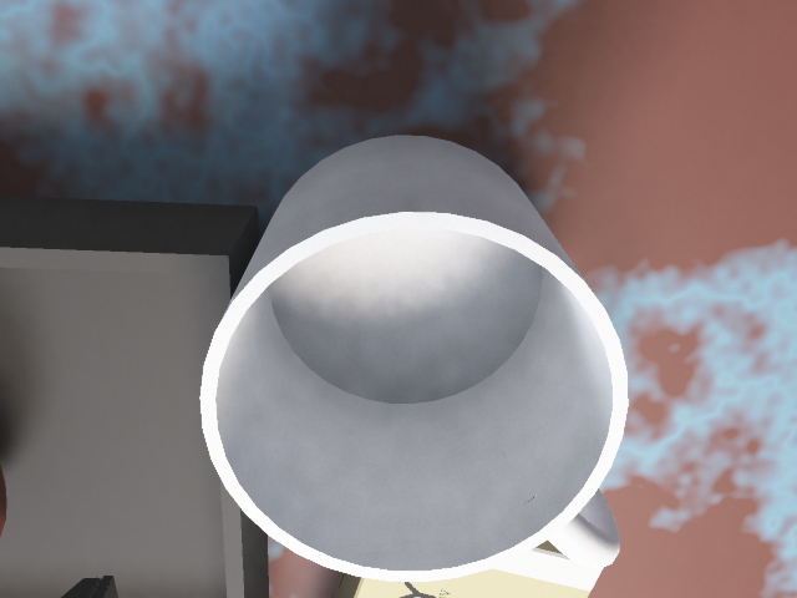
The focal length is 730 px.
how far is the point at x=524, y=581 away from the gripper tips About 4.7 inches
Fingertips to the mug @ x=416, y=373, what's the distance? About 4.7 inches
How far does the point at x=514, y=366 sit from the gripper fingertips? About 4.5 inches
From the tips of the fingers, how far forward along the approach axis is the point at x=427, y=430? About 3.9 inches
